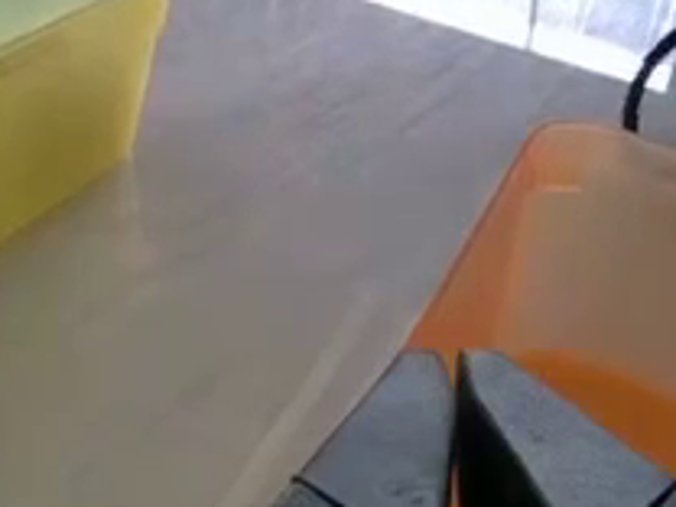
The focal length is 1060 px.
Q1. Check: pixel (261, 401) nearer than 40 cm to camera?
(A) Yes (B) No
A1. A

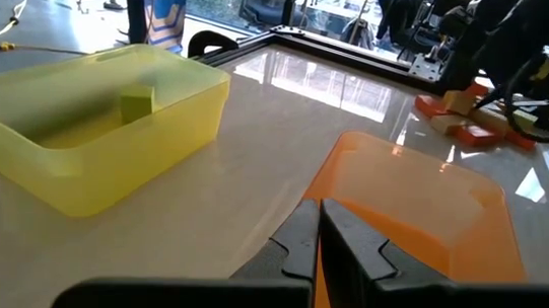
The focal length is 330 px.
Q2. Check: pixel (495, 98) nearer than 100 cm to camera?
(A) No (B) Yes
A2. B

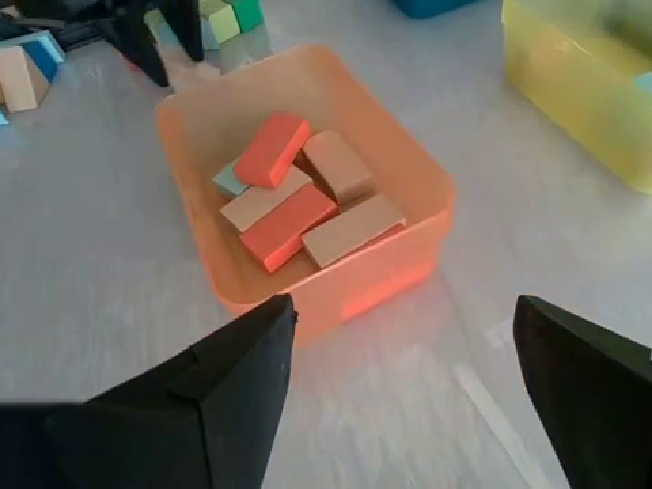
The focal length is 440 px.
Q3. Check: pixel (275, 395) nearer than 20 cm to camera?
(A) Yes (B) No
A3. A

